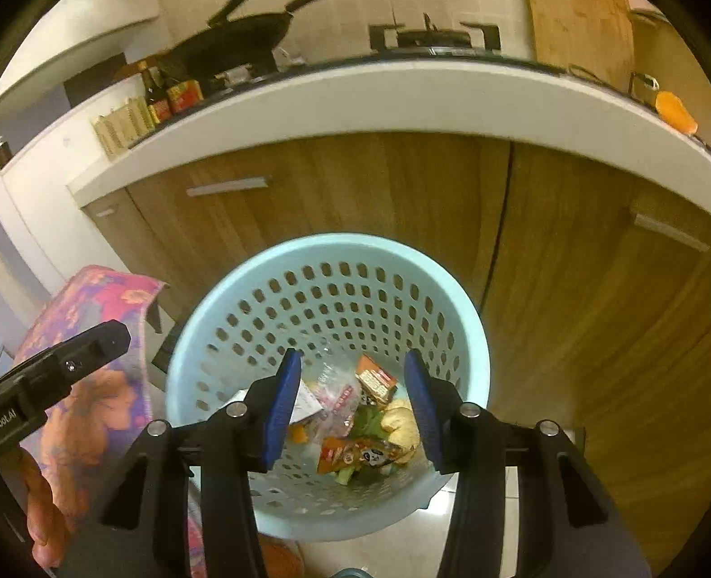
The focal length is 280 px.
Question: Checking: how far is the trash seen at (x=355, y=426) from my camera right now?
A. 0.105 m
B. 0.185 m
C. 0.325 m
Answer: C.

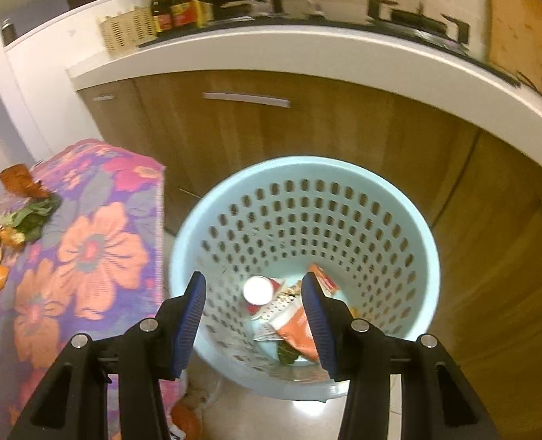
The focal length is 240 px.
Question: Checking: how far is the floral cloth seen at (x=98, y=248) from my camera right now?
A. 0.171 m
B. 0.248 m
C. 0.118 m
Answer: A.

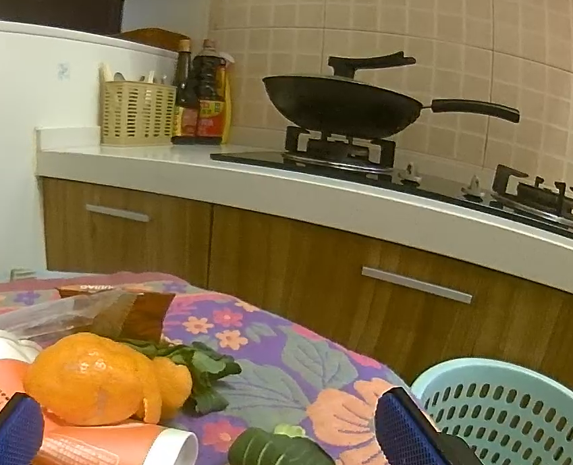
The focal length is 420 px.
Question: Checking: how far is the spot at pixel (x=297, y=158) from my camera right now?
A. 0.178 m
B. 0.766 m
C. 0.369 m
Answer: B.

